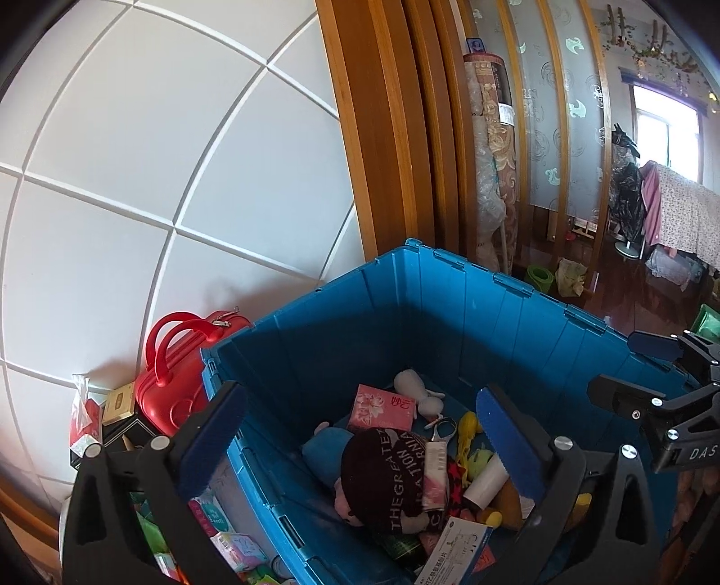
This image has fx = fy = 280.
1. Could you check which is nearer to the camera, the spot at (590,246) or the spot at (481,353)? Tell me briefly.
The spot at (481,353), by the look of it.
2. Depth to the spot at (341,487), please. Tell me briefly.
Roughly 30.3 cm from the viewpoint.
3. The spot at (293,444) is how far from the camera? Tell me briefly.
It's about 40.9 cm away.
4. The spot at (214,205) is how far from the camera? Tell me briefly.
Somewhere near 50.7 cm.
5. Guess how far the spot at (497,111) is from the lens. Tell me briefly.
Its depth is about 80.7 cm.
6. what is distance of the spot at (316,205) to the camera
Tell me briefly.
67.7 cm.
